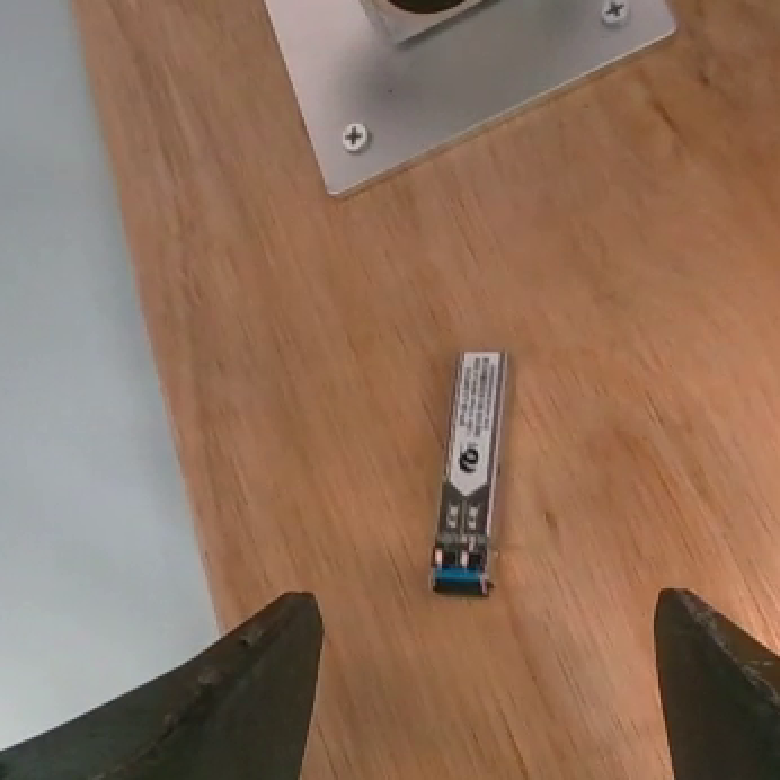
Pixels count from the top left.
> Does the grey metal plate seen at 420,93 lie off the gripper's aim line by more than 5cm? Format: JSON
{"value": false}
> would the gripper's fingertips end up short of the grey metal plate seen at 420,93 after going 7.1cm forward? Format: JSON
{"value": true}
